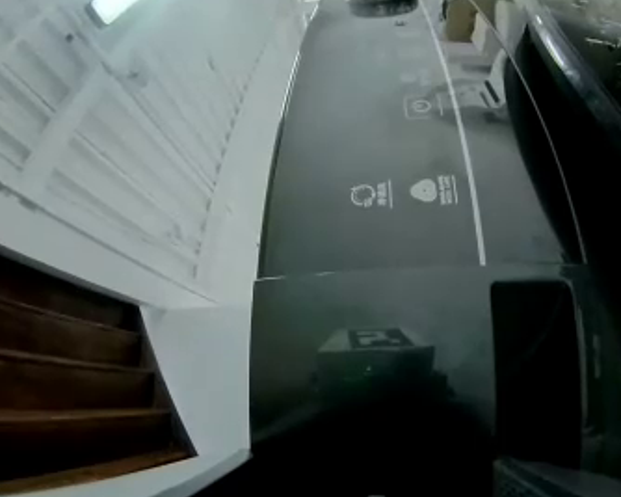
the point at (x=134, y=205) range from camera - 212 cm
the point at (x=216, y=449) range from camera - 133 cm
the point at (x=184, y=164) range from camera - 271 cm
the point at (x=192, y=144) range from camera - 283 cm
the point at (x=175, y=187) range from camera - 258 cm
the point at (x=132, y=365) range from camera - 162 cm
